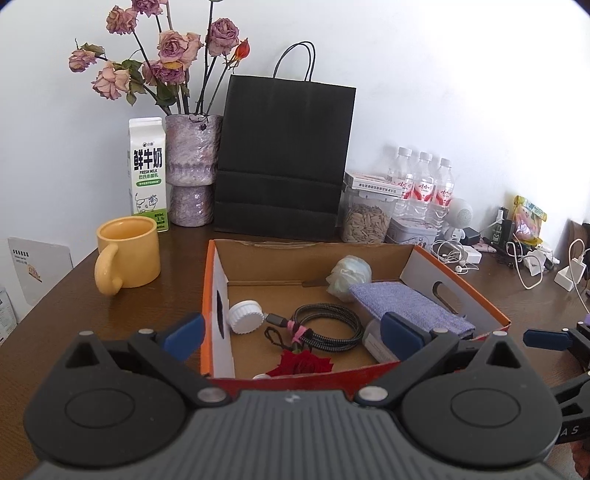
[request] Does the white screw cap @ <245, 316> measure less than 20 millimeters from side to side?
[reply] Nope.
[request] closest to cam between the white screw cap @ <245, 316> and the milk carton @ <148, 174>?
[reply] The white screw cap, I think.
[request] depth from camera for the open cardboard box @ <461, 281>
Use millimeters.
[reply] The open cardboard box @ <461, 281> sits about 328 millimeters away.
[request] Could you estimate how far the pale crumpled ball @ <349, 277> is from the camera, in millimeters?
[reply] I'd say 351 millimeters.
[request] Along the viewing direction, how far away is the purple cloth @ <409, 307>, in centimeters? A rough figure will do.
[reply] I'd say 29 centimeters.
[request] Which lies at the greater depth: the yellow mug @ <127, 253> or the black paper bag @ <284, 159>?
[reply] The black paper bag is further.
